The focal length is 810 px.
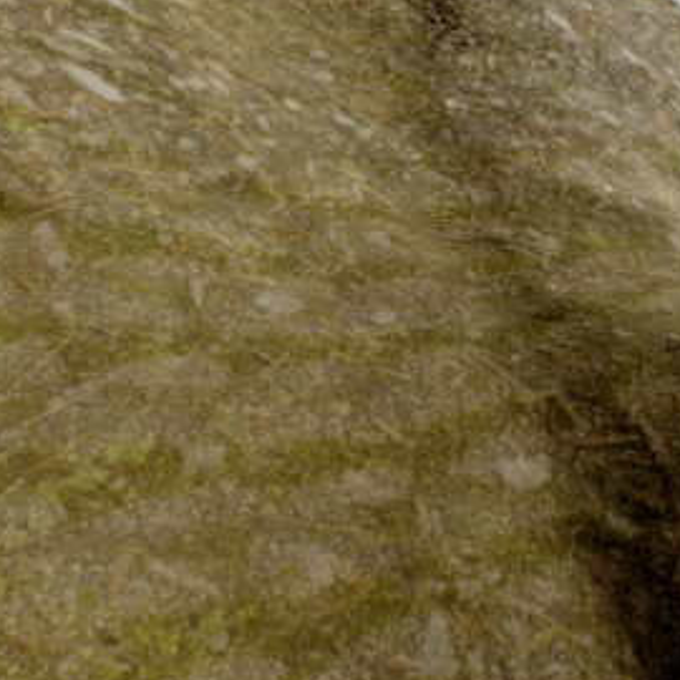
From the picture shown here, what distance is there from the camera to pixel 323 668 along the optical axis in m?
13.7

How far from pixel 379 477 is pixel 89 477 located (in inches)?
199

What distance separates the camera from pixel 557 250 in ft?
76.2

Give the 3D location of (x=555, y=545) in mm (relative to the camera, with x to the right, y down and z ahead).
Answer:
(4128, 3805, 15313)

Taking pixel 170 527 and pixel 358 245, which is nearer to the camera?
pixel 170 527

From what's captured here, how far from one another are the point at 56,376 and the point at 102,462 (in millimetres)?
2007

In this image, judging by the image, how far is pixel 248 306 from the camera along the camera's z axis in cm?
1925

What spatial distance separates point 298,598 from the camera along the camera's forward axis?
47.4ft

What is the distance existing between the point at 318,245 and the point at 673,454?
35.1 feet

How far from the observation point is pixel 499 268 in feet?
74.4

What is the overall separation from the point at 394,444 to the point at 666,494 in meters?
5.53

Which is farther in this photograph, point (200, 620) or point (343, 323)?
point (343, 323)

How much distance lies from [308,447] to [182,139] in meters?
10.3

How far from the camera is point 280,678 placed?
1352cm

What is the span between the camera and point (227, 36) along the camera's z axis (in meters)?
28.6

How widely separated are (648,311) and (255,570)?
446 inches

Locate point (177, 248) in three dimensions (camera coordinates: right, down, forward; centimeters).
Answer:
(-357, -227, 1973)

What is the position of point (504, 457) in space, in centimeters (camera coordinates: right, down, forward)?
(349, 235, 1678)

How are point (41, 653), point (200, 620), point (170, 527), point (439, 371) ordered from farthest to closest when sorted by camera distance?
point (439, 371) > point (170, 527) > point (200, 620) > point (41, 653)

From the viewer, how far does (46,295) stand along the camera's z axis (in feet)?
57.3

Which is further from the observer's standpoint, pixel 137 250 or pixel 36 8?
pixel 36 8

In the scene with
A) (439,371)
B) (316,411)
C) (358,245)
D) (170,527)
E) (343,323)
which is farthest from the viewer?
(358,245)

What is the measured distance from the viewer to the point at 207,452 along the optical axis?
1604 centimetres
